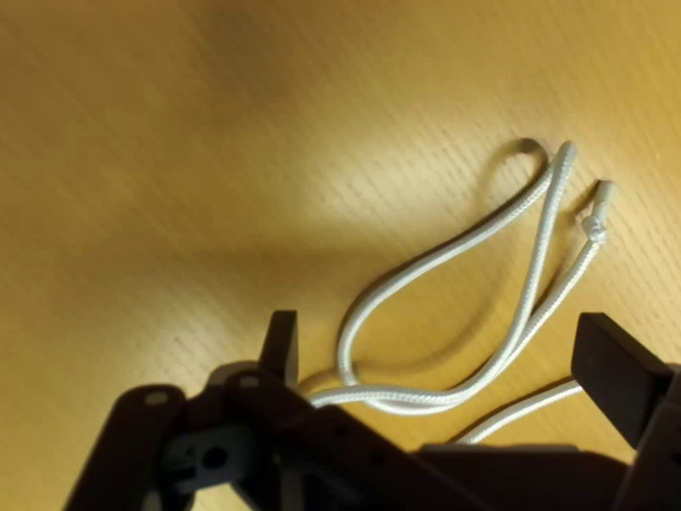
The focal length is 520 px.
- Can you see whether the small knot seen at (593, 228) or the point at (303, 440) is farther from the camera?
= small knot seen at (593, 228)
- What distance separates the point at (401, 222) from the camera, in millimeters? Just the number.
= 232
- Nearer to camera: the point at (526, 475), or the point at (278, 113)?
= point at (526, 475)
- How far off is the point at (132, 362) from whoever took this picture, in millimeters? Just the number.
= 221
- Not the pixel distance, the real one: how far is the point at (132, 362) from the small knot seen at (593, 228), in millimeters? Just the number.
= 212
